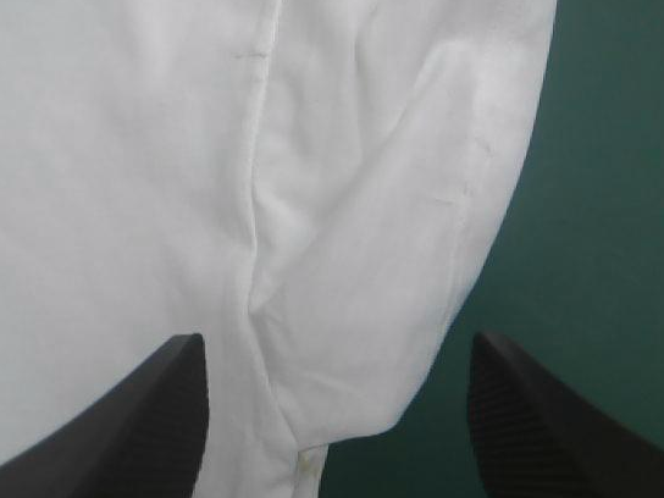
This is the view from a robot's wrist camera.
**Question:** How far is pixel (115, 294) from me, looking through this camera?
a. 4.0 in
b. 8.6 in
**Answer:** b

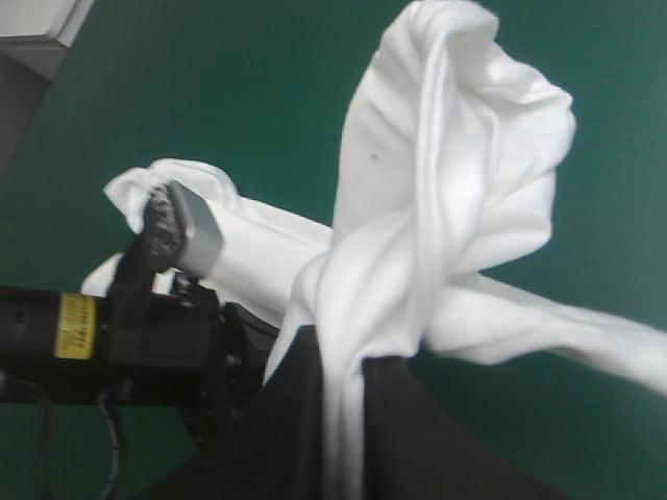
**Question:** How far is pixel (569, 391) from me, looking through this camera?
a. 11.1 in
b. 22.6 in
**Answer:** a

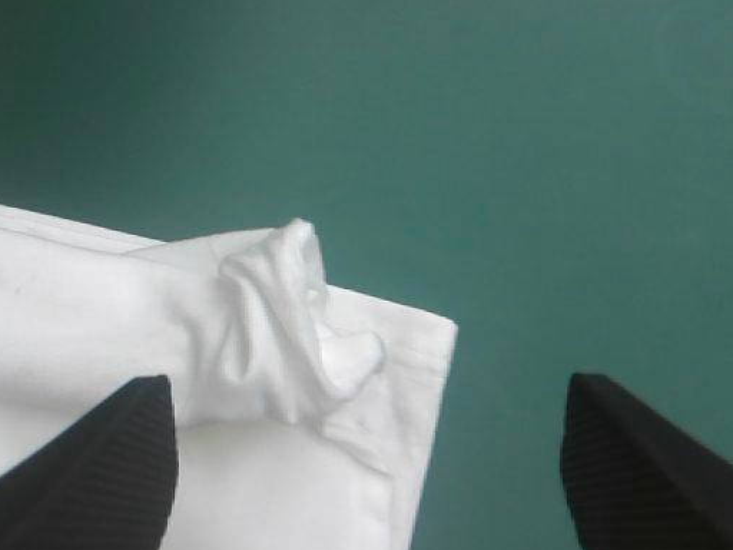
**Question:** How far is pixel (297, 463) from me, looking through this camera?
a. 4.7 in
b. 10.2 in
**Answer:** b

